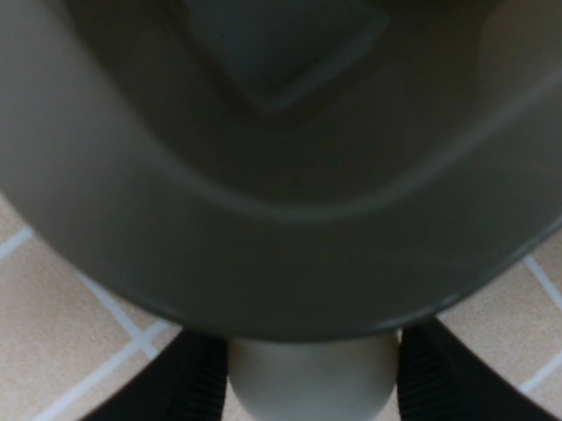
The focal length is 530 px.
**Question:** Depth reading at the point at (72, 352)?
A: 0.138 meters
B: 0.263 meters
C: 0.498 meters
D: 0.946 meters
**Answer:** A

**Question:** Kindly provide the distance between the point at (540, 392) and the point at (287, 59).
A: 0.117 meters
B: 0.076 meters
**Answer:** A

**Question:** Does the point at (266, 390) lie farther from the camera than the point at (78, 237)?
A: Yes
B: No
**Answer:** A

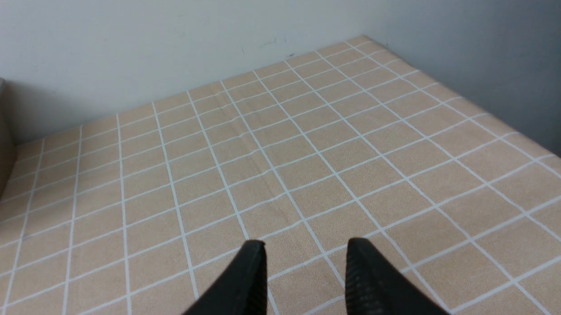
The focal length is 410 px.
**Question:** Depth reading at the point at (68, 229)?
A: 1.201 meters
B: 0.382 meters
C: 0.678 meters
**Answer:** B

**Question:** Kindly provide the distance between the point at (168, 87) and the point at (351, 159).
A: 0.304 meters
B: 0.612 meters
**Answer:** A

**Question:** Does the point at (351, 159) lie farther from the camera than the point at (44, 91)?
A: No
B: Yes
**Answer:** A

